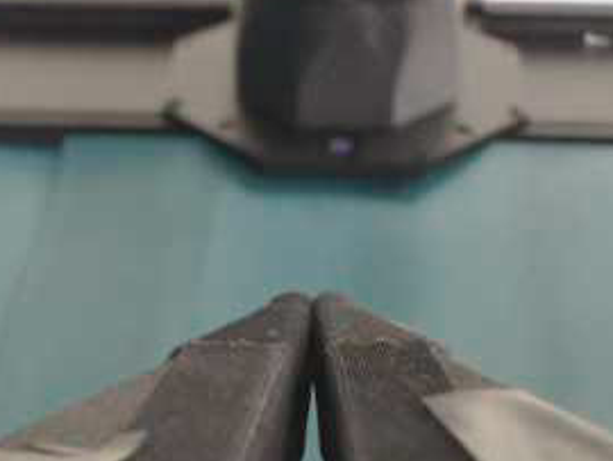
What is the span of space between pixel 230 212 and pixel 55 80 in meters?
0.190

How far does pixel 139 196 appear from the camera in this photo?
0.708 meters

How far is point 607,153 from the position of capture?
747 mm

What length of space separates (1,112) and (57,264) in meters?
0.157

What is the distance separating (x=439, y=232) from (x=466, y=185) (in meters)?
0.050

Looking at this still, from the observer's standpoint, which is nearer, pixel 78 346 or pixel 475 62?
pixel 78 346

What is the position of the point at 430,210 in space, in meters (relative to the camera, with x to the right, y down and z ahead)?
(0.060, -0.010, 0.696)

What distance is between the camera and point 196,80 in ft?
2.630

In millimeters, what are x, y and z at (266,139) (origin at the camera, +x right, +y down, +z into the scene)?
(-20, -46, 738)

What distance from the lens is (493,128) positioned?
750 millimetres

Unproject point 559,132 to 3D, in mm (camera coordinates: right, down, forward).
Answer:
(133, -51, 757)

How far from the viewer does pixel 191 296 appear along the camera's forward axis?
2.070 ft

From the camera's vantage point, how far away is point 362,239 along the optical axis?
2.204 feet

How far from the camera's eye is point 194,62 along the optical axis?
82.1 cm

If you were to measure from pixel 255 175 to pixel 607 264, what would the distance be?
0.182 m

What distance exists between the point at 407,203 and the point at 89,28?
0.948ft

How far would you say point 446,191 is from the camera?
2.329 ft

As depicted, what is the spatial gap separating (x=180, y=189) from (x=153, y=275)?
8.0 centimetres

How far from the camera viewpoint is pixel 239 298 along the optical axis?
24.75 inches

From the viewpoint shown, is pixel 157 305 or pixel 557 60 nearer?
pixel 157 305
